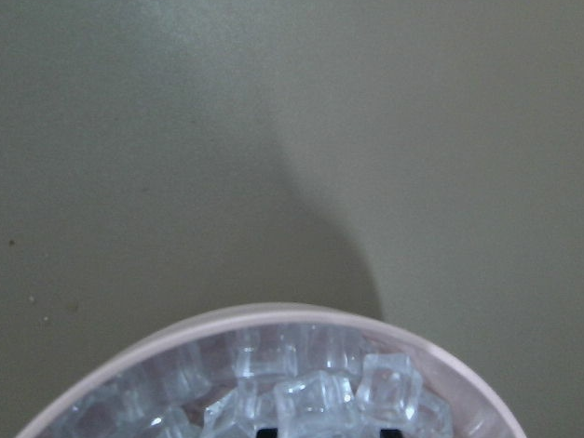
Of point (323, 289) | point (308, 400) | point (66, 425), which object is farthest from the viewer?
point (323, 289)

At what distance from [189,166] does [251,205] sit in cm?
3.6

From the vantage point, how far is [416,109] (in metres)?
0.230

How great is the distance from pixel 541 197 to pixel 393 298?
107 mm

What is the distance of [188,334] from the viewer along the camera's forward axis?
161mm

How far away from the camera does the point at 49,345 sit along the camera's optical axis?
207 mm

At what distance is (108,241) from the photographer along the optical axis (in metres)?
0.207

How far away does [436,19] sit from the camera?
22.8 cm

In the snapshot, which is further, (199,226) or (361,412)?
(199,226)

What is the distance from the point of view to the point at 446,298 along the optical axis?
0.245m

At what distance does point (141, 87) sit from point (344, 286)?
0.470 ft

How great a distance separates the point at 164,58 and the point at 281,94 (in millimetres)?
58

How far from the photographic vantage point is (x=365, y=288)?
23.5cm

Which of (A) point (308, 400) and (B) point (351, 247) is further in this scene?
(B) point (351, 247)

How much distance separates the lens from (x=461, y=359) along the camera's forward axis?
0.823 feet

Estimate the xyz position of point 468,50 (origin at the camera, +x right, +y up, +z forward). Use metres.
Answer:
(0.096, 0.091, 0.233)

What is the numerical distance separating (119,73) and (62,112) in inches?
1.24

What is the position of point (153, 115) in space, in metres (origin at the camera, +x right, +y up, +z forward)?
(-0.066, 0.049, 0.206)

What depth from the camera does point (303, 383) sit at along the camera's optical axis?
175 millimetres

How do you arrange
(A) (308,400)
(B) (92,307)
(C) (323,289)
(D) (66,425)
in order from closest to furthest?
(D) (66,425) → (A) (308,400) → (B) (92,307) → (C) (323,289)

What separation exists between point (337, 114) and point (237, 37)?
62 mm

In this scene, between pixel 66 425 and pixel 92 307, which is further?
pixel 92 307

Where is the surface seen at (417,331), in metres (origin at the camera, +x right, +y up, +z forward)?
(0.071, -0.064, 0.244)
